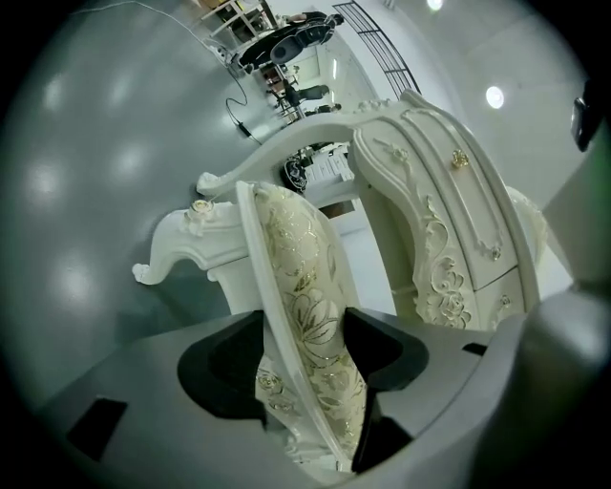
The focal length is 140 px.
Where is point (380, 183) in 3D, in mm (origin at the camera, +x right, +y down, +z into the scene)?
(138, -108, 234)

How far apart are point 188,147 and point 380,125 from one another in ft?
2.180

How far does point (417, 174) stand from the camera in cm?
18.4

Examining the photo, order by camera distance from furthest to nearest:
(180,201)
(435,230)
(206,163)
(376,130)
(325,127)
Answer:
(206,163) > (180,201) > (325,127) > (376,130) > (435,230)

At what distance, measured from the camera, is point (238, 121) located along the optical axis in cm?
82.9

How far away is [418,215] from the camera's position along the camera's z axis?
0.190 m

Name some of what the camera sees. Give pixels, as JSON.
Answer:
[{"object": "dressing table", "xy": [449, 219]}]

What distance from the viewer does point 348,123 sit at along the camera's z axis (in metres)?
0.269

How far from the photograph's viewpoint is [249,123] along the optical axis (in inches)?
40.13

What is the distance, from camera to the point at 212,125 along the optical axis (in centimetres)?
56.9

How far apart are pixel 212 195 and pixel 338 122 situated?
468 millimetres

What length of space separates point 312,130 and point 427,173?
0.885ft

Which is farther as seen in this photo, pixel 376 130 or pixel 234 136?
pixel 234 136

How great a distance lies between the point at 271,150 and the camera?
0.340m

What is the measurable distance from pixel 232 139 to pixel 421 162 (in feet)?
3.248

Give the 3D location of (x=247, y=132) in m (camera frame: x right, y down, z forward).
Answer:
(-0.436, -0.855, 0.909)

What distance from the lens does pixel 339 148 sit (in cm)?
252.3

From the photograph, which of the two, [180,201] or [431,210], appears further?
[180,201]
